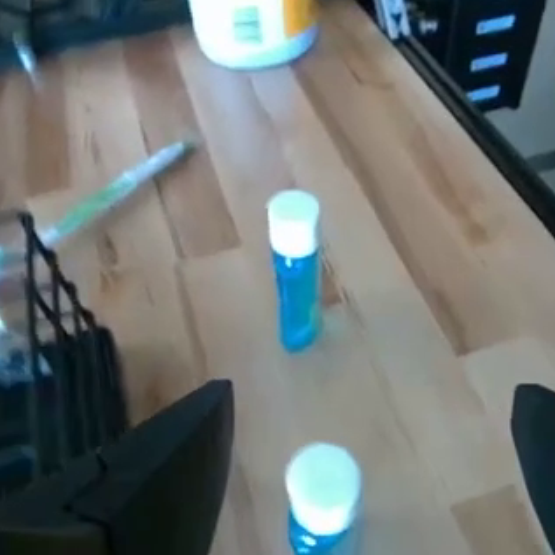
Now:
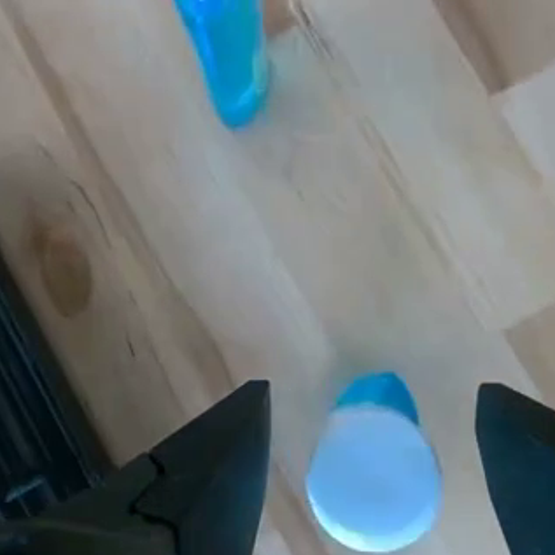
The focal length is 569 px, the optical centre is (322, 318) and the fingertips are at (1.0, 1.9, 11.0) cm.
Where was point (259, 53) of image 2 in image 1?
[315, 307]
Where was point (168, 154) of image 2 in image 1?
[246, 360]
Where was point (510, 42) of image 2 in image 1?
[473, 329]
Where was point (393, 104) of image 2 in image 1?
[393, 353]
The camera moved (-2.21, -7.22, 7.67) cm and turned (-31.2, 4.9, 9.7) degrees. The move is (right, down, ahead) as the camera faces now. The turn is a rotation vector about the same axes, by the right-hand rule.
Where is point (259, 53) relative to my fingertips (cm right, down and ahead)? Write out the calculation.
Match in image 1: (315, 307)
Lens distortion: small
With the camera's turn undone = (315, 307) rotated by (31.2, -4.9, -9.7) degrees = (227, -35)
Disparity in y = -35 − 53 = -88 px
Pixels from centre = -35 − 318 = -353 px
Depth = (focal length × move down − pixels from centre × move ahead) ÷ disparity = (569 × (-7.22) − (-353) × 7.67) ÷ (-88) = (-4108.18 − (-2707.51)) ÷ (-88) = -1400.67 ÷ (-88) = 15.9 cm
Right of the camera = (x − centre x) × depth ÷ focal length = (259 − 322) × 15.9 ÷ 569 = -1.8 cm
Down from the camera = (y − centre y) × depth ÷ focal length = (53 − 318) × 15.9 ÷ 569 = -7.4 cm
From the fingertips = (right, down, depth) − fingertips = (-1.8, -7.4, 15.9) − (1.0, 1.9, 11.0) = (-2.8, -9.3, 4.9) cm
Between the fingers? no
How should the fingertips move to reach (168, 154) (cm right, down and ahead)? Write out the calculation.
Match in image 1: (246, 360)
Lens distortion: small
With the camera's turn undone = (246, 360) rotated by (31.2, -4.9, -9.7) degrees = (164, 47)
Disparity in y = 47 − 154 = -107 px
Pixels from centre = 47 − 318 = -271 px
Depth = (focal length × move down − pixels from centre × move ahead) ÷ disparity = (569 × (-7.22) − (-271) × 7.67) ÷ (-107) = (-4108.18 − (-2078.57)) ÷ (-107) = -2029.61 ÷ (-107) = 19.0 cm
Right of the camera = (x − centre x) × depth ÷ focal length = (168 − 322) × 19.0 ÷ 569 = -5.1 cm
Down from the camera = (y − centre y) × depth ÷ focal length = (154 − 318) × 19.0 ÷ 569 = -5.5 cm
From the fingertips = (right, down, depth) − fingertips = (-5.1, -5.5, 19.0) − (1.0, 1.9, 11.0) = (-6.1, -7.4, 8.0) cm
Between the fingers? no
